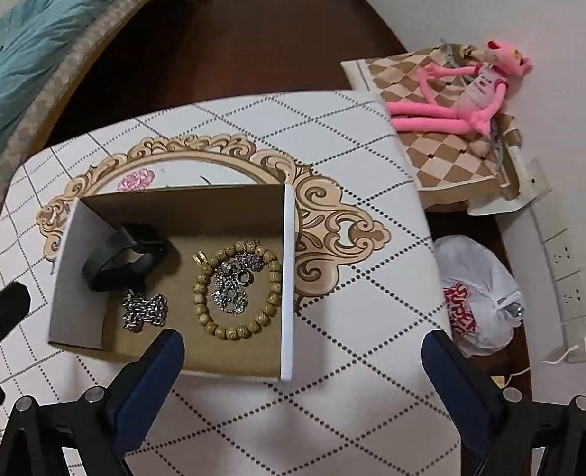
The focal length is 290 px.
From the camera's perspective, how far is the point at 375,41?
3.680 ft

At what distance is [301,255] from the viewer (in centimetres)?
23.9

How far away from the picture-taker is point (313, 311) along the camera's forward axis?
0.722 ft

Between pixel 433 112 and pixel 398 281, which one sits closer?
pixel 398 281

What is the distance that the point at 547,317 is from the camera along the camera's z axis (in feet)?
1.435

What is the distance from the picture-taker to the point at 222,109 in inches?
12.35

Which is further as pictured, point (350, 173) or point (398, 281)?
point (350, 173)

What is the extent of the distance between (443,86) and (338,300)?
704 millimetres

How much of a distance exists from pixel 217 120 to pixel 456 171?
48.2 cm

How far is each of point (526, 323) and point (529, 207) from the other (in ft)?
0.902

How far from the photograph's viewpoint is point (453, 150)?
21.78 inches

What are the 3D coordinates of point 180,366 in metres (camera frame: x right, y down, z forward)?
(-0.045, 0.050, 0.101)

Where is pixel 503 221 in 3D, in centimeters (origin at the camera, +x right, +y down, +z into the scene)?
(53.2, -4.7, 60.2)

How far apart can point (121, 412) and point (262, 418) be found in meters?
0.156

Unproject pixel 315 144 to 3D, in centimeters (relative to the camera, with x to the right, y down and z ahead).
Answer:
(2.2, -9.5, 28.6)

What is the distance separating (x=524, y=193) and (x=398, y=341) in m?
0.536

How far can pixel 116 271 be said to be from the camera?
0.674 feet

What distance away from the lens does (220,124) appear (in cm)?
30.3

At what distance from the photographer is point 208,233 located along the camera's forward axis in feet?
0.797

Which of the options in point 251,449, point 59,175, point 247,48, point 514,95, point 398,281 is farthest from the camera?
point 247,48

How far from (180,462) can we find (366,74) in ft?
2.677

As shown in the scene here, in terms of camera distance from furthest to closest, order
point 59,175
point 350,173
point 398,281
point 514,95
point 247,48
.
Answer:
point 247,48 > point 514,95 > point 59,175 > point 350,173 > point 398,281

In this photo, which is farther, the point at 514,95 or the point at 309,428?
the point at 514,95
